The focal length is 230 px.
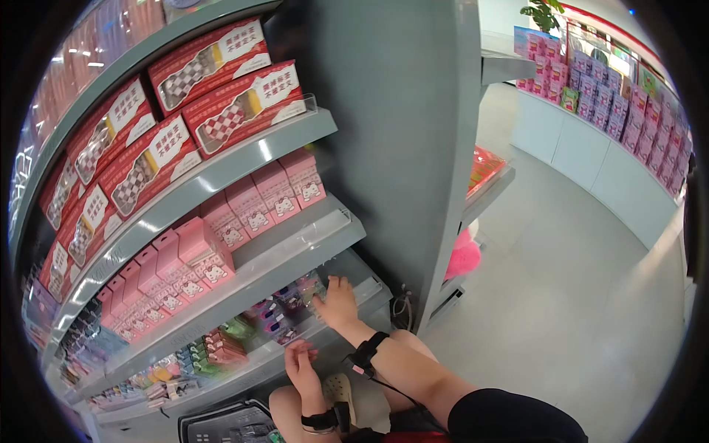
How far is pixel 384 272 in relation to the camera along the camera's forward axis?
771 mm

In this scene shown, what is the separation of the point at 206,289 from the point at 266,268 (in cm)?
15.9

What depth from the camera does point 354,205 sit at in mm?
667

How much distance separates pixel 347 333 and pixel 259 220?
1.073 feet

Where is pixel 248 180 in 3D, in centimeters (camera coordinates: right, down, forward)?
(-25.4, -10.9, 48.7)

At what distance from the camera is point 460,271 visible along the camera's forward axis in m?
0.501

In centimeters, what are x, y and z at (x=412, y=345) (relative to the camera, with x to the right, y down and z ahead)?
(11.7, 24.4, 41.4)

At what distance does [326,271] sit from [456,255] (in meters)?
0.452

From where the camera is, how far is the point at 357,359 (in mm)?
399

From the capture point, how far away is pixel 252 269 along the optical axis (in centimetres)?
44.8

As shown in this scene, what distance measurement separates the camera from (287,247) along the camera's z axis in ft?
1.593

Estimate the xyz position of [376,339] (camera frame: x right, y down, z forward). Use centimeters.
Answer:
(4.1, 22.0, 40.4)

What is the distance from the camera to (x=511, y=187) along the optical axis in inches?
67.20

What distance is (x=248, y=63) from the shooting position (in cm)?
26.0

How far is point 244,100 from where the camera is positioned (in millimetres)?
287

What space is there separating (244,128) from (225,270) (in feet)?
0.977
